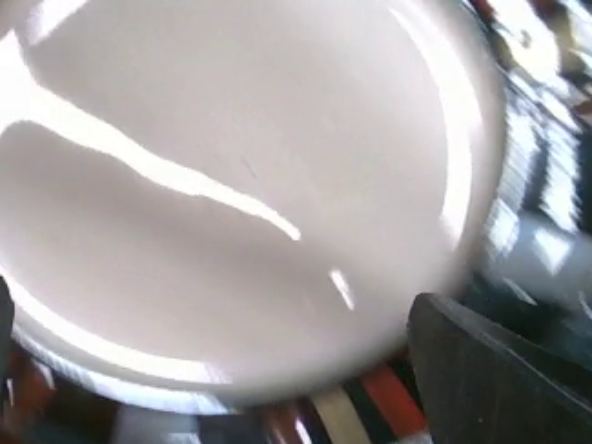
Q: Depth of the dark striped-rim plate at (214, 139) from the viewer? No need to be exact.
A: 8 in
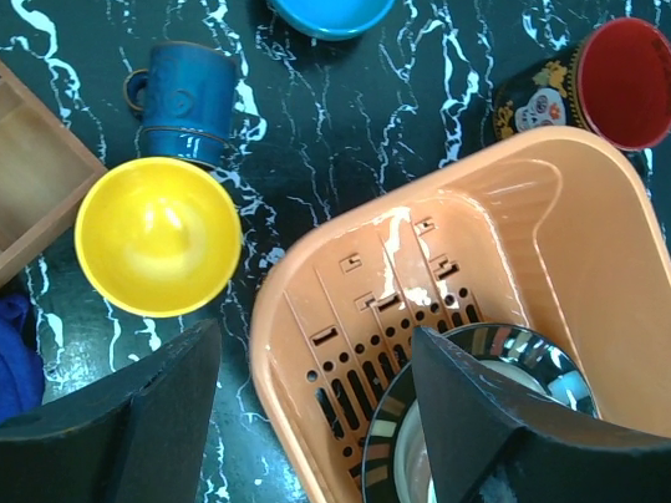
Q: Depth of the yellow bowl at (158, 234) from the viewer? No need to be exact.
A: 14 in
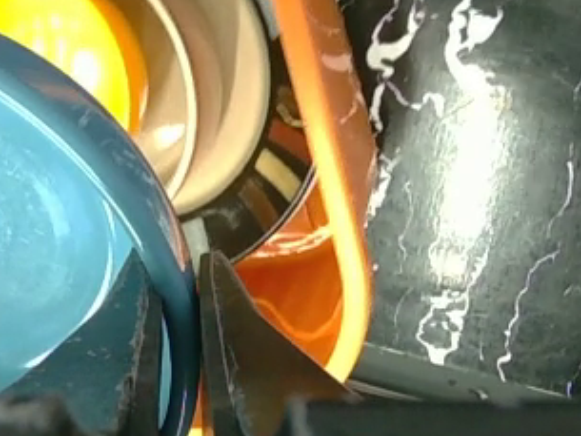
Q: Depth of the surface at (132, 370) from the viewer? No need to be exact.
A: 3 in
